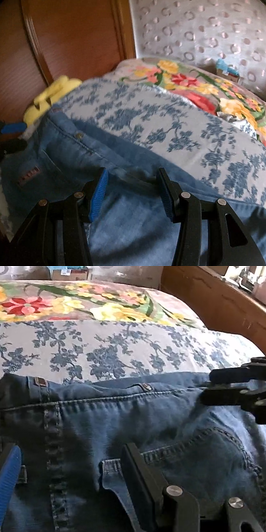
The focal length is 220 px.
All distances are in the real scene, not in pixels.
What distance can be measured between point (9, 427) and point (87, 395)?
6.1 cm

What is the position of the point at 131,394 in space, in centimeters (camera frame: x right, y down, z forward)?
(-0.1, -0.4, 18.4)

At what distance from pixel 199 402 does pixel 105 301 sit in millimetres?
933

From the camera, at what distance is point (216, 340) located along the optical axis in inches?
17.10

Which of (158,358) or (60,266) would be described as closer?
(158,358)

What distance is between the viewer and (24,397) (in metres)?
0.145

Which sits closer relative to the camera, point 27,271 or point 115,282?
point 27,271

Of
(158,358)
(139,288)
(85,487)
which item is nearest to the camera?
(85,487)

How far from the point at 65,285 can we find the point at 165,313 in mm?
551

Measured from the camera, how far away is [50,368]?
0.783 ft

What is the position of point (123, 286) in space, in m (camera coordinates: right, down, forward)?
(-0.020, -0.708, 1.282)

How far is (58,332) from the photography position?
0.951ft

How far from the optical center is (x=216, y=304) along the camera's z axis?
5.090 ft

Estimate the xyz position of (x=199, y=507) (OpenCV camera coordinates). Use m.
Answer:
(0.029, 0.042, 0.080)

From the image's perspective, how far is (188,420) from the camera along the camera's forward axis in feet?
0.660

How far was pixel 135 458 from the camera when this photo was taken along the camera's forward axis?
0.338ft

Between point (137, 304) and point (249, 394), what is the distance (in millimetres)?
1046

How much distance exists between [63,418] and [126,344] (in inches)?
7.69

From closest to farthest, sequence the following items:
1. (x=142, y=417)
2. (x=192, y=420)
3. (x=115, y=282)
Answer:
(x=142, y=417), (x=192, y=420), (x=115, y=282)

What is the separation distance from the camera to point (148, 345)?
0.333 meters

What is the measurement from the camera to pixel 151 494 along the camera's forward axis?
0.264 feet

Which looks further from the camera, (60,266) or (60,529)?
(60,266)

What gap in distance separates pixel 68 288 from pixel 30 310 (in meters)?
0.342
